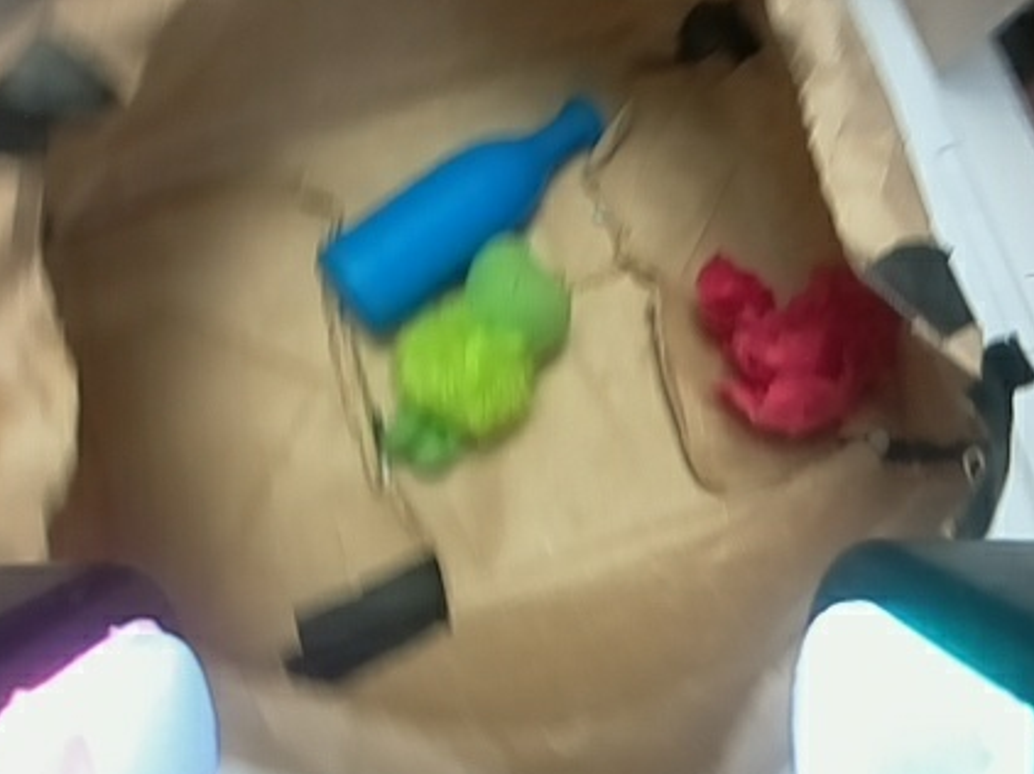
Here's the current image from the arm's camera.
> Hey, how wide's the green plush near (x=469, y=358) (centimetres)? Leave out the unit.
4.6
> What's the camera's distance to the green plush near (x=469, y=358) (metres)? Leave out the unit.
0.251
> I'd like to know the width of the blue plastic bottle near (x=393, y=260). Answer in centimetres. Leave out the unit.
2.9
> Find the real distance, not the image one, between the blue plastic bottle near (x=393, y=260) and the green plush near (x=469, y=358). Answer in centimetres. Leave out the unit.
4.0
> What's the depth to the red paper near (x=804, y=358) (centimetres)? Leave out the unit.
24.5
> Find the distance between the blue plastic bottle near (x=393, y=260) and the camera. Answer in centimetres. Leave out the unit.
25.9
